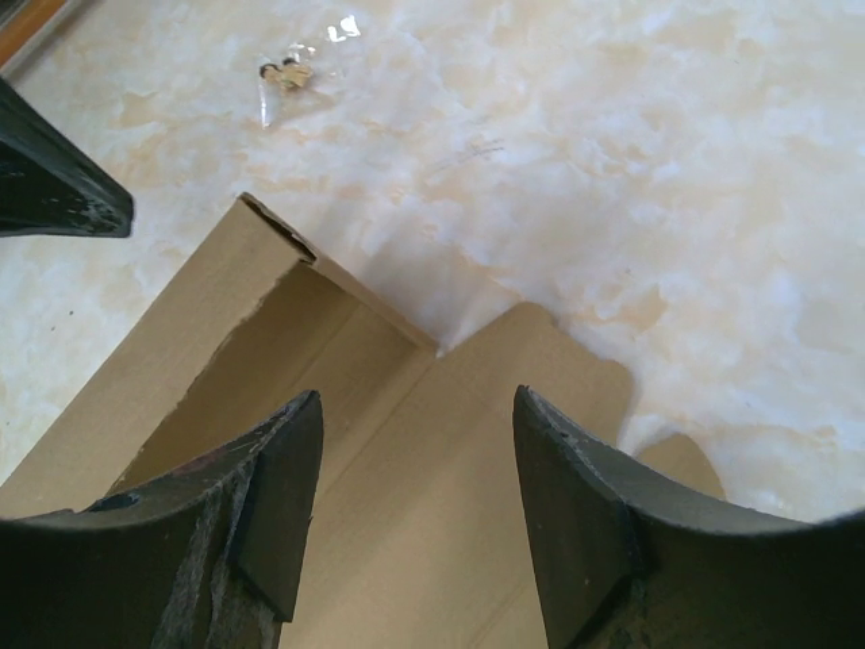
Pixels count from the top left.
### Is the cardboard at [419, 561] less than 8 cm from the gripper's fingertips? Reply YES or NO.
NO

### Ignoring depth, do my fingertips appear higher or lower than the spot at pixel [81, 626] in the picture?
higher

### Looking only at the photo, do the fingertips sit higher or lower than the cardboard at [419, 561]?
higher

